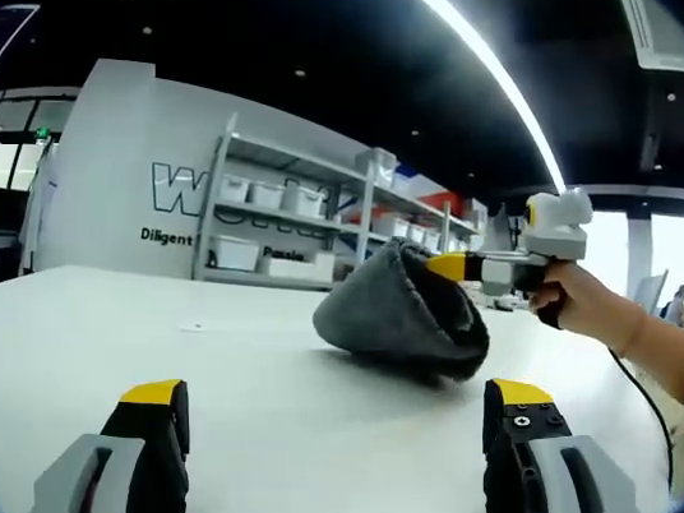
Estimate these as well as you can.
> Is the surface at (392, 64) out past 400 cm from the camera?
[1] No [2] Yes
1
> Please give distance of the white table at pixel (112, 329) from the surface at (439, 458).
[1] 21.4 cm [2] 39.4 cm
2
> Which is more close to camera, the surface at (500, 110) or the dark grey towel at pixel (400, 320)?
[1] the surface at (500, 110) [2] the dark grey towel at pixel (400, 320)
2
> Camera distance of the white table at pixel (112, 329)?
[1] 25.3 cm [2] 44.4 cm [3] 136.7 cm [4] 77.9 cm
1
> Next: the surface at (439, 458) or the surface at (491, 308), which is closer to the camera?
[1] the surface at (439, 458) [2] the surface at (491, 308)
1
